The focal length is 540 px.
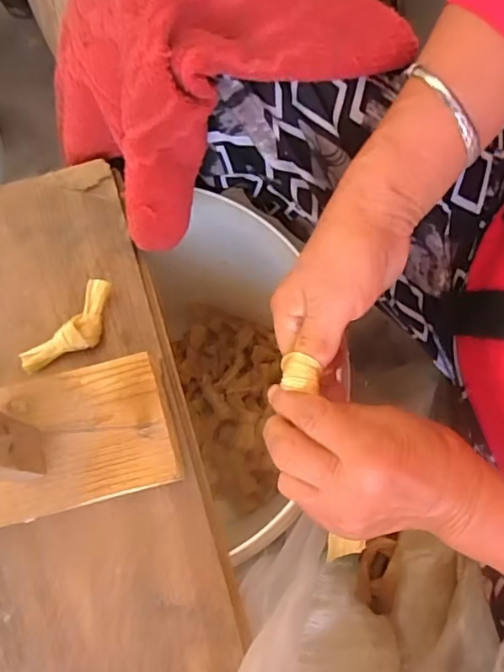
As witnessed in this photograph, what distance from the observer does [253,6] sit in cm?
33.7

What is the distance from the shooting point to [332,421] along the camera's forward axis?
28.7cm

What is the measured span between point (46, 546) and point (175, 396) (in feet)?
0.436

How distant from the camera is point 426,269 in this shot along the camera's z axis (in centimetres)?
41.3

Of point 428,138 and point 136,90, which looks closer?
point 428,138

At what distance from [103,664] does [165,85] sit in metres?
0.360

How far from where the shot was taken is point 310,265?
12.10 inches

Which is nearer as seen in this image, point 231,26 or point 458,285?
point 231,26

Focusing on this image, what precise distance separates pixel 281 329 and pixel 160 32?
175mm

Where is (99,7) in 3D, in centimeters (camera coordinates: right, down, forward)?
(-8.8, -19.1, 35.1)

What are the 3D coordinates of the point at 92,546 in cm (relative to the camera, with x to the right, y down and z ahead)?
(-10.7, 14.3, 36.1)

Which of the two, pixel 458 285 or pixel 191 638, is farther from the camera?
pixel 458 285

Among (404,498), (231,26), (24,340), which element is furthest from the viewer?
(24,340)

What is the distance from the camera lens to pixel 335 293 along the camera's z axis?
304mm

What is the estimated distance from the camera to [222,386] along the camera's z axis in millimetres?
663

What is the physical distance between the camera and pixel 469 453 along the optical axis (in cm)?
29.7

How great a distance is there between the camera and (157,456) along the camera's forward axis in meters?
0.353

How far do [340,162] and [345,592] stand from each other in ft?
1.023

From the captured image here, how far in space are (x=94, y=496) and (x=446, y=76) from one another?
32.4cm

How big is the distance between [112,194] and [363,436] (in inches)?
10.63

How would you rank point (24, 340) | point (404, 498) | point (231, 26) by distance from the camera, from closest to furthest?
point (404, 498)
point (231, 26)
point (24, 340)

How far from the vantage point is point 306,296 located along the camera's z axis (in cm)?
30.8

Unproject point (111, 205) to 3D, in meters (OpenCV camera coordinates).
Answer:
(-0.103, -0.094, 0.427)
